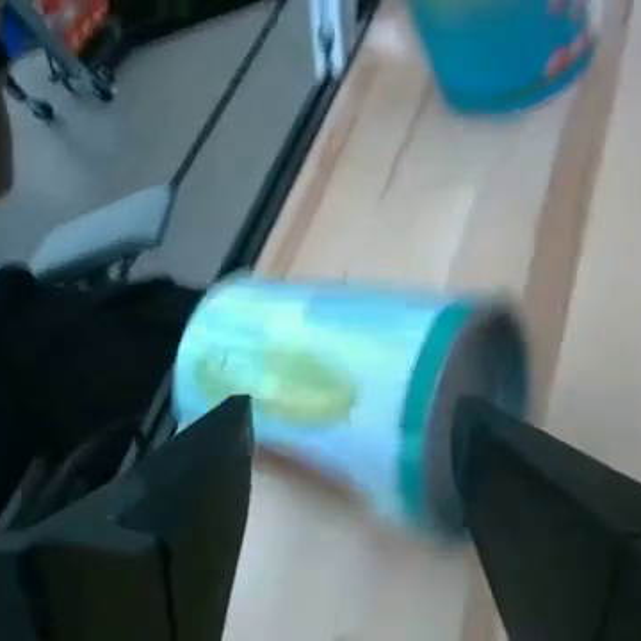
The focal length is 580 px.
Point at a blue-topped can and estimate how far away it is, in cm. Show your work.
Pixel: (508, 47)
Edges: (430, 56), (590, 56)
Apparent size = 590 - 430 = 160 px
Physical size ≈ 6.3 cm
Distance = focal length × physical size / apparent size = 580 × 6.3 / 160 = 22.8 cm
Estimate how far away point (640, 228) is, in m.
0.182
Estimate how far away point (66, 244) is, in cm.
74.7
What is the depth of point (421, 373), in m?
0.114
